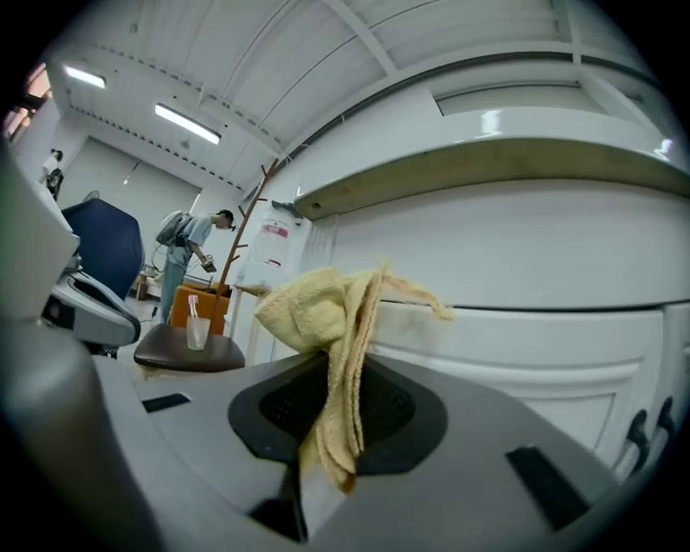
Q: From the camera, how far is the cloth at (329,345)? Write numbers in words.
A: four inches
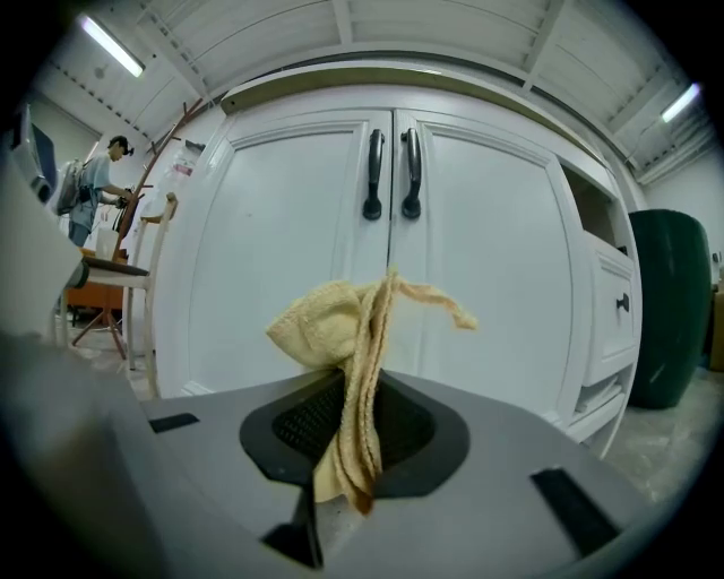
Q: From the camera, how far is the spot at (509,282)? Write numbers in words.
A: six inches
